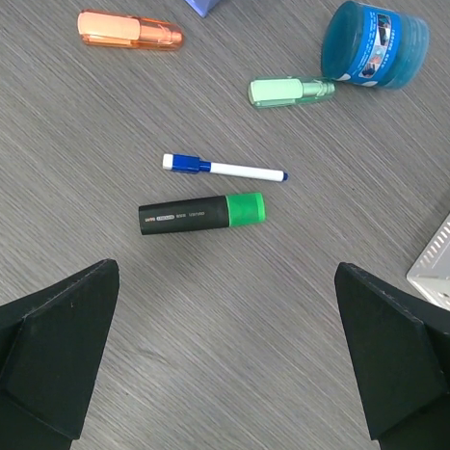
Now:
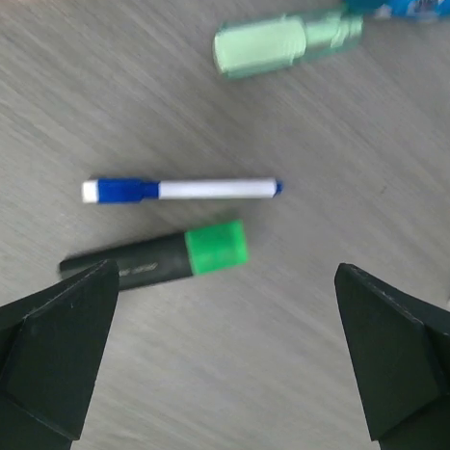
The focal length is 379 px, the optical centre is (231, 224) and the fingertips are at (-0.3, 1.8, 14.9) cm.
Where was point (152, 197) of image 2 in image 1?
[206, 171]
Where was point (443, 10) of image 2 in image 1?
[377, 80]
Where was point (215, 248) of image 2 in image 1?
[244, 206]
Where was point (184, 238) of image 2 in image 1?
[225, 198]
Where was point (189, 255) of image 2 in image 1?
[227, 210]
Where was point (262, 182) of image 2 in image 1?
[275, 172]
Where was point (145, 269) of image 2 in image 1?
[197, 214]
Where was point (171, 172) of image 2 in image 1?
[217, 158]
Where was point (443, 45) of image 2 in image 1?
[382, 103]
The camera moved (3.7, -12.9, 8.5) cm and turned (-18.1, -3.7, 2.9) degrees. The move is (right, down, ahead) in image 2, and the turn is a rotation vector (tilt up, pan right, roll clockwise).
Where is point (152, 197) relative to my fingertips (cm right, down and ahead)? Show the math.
Same point in image 1: (206, 171)
Lens distortion: small
Corrected for the turn = (206, 171) rotated by (18.1, 3.7, -2.9) degrees = (223, 40)
Disparity in y = 40 - 197 = -157 px
Pixels from centre = 40 - 224 = -184 px
Depth = (focal length * move down - pixels from centre * move ahead) / disparity = (379 * (-12.9) - (-184) * 8.5) / (-157) = (-4889.1 - (-1564)) / (-157) = -3325.1 / (-157) = 21.2 cm
Right of the camera = (x - centre x) * depth / focal length = (152 - 231) * 21.2 / 379 = -4.4 cm
Down from the camera = (y - centre y) * depth / focal length = (197 - 224) * 21.2 / 379 = -1.5 cm
From the fingertips = (right, down, depth) - fingertips = (-4.4, -1.5, 21.2) - (-0.3, 1.8, 14.9) = (-4.1, -3.3, 6.3) cm
If I closed now, would that point be between the fingertips? no
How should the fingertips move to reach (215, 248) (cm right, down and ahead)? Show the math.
Same point in image 1: (244, 206)
Lens distortion: small
Corrected for the turn = (244, 206) rotated by (18.1, 3.7, -2.9) degrees = (266, 78)
Disparity in y = 78 - 248 = -170 px
Pixels from centre = 78 - 224 = -146 px
Depth = (focal length * move down - pixels from centre * move ahead) / disparity = (379 * (-12.9) - (-146) * 8.5) / (-170) = (-4889.1 - (-1241)) / (-170) = -3648.1 / (-170) = 21.5 cm
Right of the camera = (x - centre x) * depth / focal length = (215 - 231) * 21.5 / 379 = -0.9 cm
Down from the camera = (y - centre y) * depth / focal length = (248 - 224) * 21.5 / 379 = 1.4 cm
From the fingertips = (right, down, depth) - fingertips = (-0.9, 1.4, 21.5) - (-0.3, 1.8, 14.9) = (-0.6, -0.4, 6.6) cm
If I closed now, would that point be between the fingertips? no
